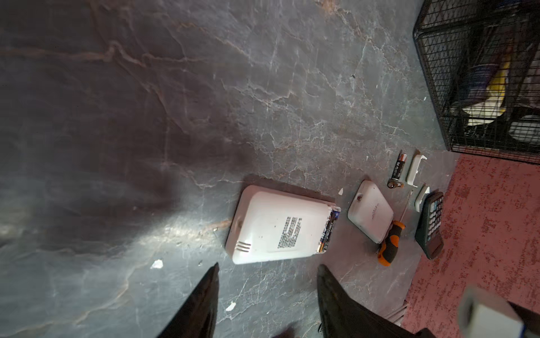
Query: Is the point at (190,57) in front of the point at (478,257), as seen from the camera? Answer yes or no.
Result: Yes
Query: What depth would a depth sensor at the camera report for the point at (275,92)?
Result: 0.140 m
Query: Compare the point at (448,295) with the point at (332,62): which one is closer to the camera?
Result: The point at (332,62)
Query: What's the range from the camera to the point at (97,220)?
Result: 0.094 m
